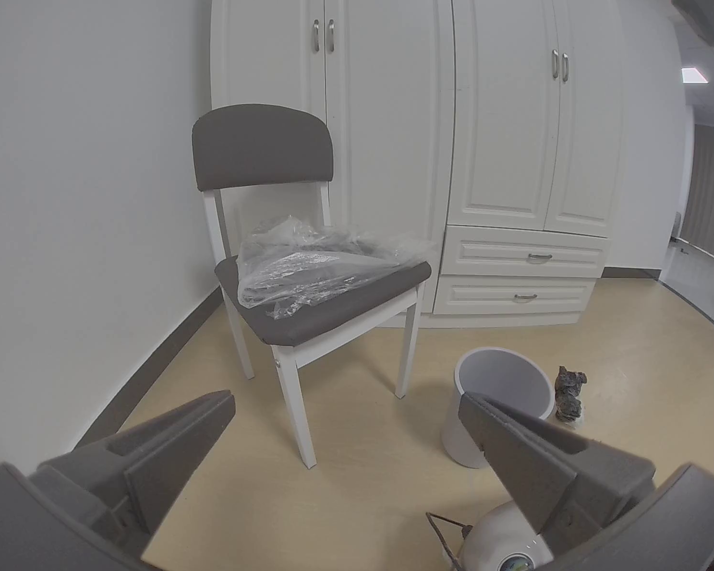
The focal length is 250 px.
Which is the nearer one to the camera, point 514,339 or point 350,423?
point 350,423

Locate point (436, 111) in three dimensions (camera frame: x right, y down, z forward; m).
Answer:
(0.249, -0.530, 0.643)

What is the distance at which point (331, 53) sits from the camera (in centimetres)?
56.6

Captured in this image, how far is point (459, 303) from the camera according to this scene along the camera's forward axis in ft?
3.145

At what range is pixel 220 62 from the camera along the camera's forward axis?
0.564 meters

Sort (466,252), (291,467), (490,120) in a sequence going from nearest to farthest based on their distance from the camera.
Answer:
1. (291,467)
2. (490,120)
3. (466,252)

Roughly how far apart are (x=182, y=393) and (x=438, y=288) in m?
0.979

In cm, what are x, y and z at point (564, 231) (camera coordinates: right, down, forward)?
(81.3, -19.8, 79.4)

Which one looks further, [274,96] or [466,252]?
[466,252]

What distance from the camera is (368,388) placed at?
29.71 inches

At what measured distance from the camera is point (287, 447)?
56.8 centimetres

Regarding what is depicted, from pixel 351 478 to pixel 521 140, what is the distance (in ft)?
3.600

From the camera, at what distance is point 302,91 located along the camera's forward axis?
627mm

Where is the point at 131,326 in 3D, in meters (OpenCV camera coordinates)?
(-0.724, 0.142, 0.617)

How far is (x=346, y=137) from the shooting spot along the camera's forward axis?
0.694 meters

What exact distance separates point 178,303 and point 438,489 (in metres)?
1.066

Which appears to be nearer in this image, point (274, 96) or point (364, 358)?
point (274, 96)

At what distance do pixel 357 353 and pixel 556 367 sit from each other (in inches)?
30.44

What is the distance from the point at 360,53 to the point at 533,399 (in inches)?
40.94

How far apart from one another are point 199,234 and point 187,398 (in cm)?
70.1

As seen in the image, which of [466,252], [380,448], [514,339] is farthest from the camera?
[514,339]

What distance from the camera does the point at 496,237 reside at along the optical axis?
81.2 centimetres

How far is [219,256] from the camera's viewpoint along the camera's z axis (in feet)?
1.813
